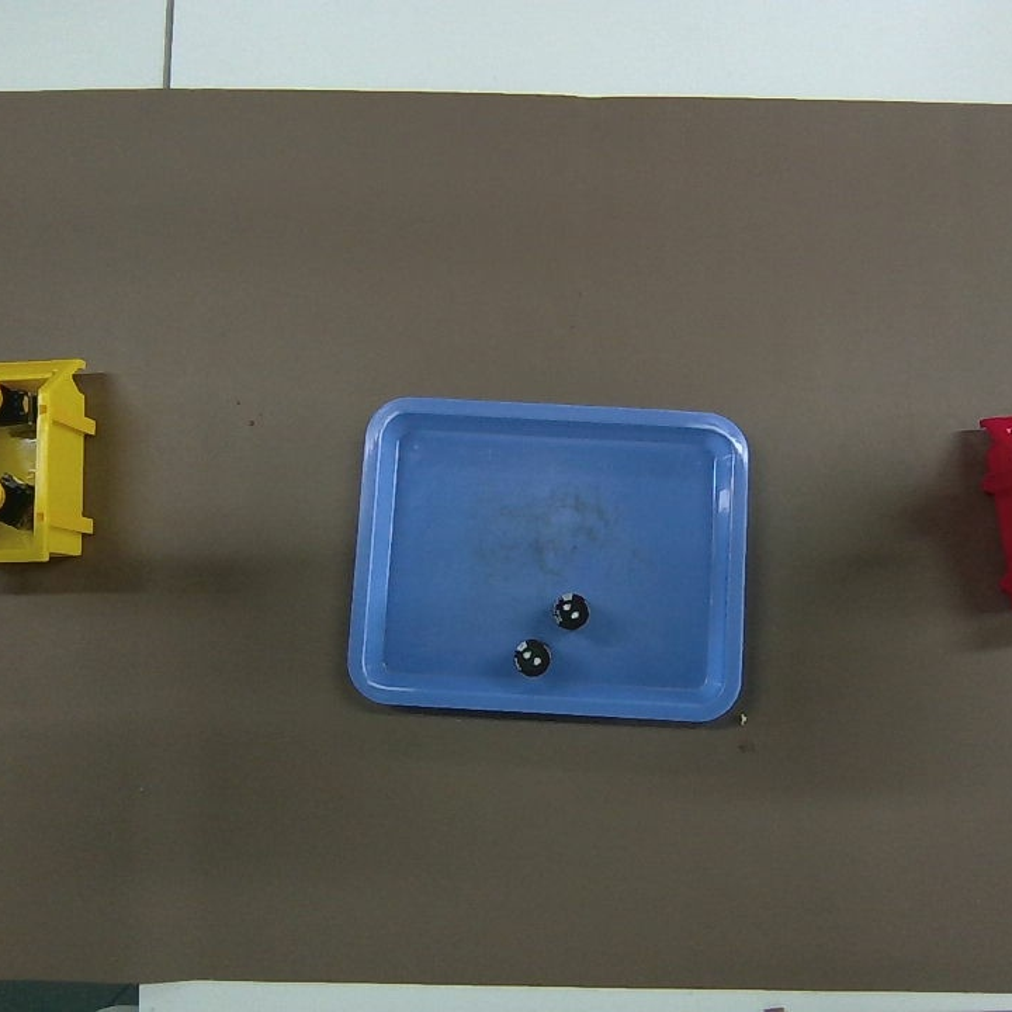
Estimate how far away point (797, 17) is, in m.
0.92
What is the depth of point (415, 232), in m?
0.89
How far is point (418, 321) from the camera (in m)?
0.88
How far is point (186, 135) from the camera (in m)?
0.89
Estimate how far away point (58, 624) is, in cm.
84.2
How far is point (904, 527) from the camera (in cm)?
85.3
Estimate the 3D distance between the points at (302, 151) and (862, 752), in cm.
74.0
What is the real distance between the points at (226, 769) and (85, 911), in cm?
16.1
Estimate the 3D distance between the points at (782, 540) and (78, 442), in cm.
61.6
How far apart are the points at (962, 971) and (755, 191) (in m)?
0.71
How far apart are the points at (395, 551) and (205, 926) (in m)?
0.35
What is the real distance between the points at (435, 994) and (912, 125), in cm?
88.2
